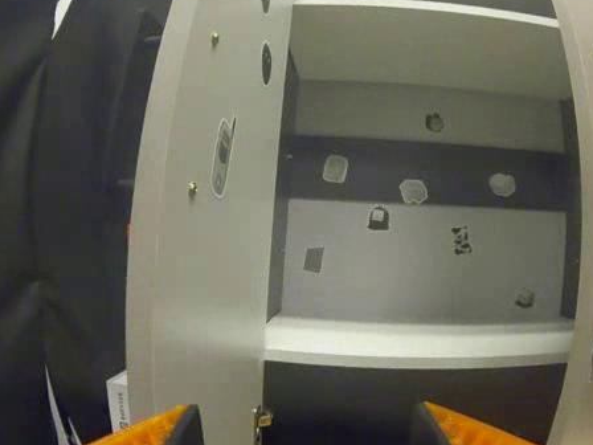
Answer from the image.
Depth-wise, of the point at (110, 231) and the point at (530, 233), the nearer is the point at (530, 233).
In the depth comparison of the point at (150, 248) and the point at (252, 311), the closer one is the point at (150, 248).
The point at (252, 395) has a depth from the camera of 37.3 cm.
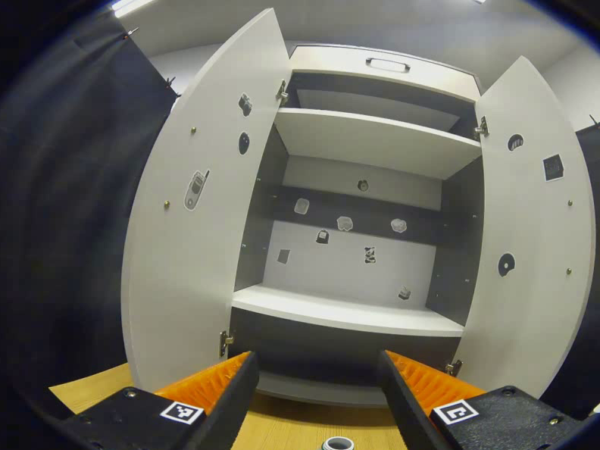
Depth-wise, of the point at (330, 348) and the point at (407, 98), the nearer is the point at (407, 98).
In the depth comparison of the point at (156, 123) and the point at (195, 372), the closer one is the point at (195, 372).
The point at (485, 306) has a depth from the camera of 30.6 cm.
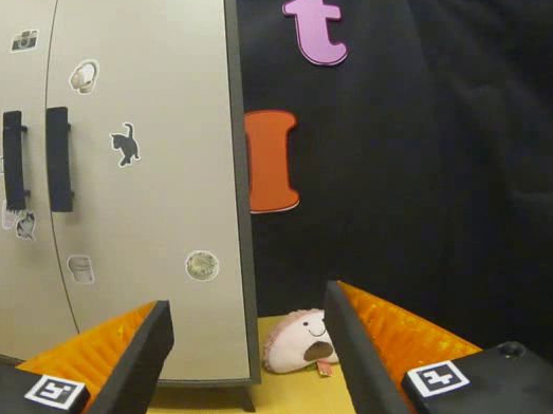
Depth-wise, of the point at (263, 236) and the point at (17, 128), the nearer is the point at (17, 128).
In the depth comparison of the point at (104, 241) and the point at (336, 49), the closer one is the point at (104, 241).
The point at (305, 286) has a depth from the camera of 110.5 cm.
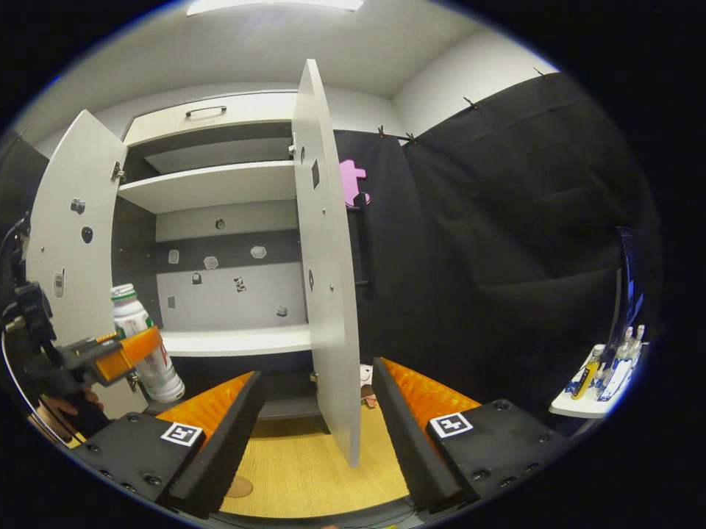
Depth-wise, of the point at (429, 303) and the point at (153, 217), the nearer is the point at (153, 217).
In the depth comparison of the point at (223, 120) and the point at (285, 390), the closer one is the point at (223, 120).
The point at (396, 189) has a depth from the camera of 115.8 cm.
